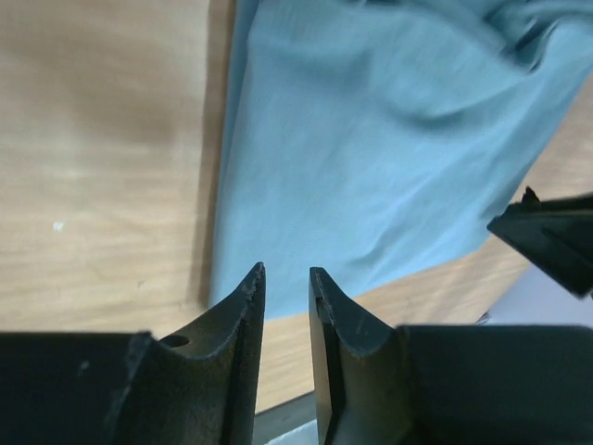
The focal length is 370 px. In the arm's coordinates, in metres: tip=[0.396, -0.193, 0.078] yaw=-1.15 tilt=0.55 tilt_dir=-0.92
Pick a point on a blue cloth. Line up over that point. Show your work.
Blue cloth: at (387, 125)
Where the gripper would land: (242, 206)
Offset right in the image ≈ 0.079 m
Offset up in the image ≈ 0.027 m
Image right, in the arm's axes = (cos(yaw), sin(yaw)) = (cos(-1.15), sin(-1.15)) = (0.408, -0.913)
Image up, in the arm's axes = (-sin(yaw), cos(yaw)) = (0.913, 0.408)
Move = offset right × image right + offset up × image up = 0.079 × (0.408, -0.913) + 0.027 × (0.913, 0.408) = (0.057, -0.061) m
New position = tip + move = (0.396, -0.193) + (0.057, -0.061) = (0.453, -0.254) m
Length of the move = √(0.057² + (-0.061)²) = 0.083 m
Lined up before the move (within 0.02 m)? 0.083 ≥ 0.02, so no
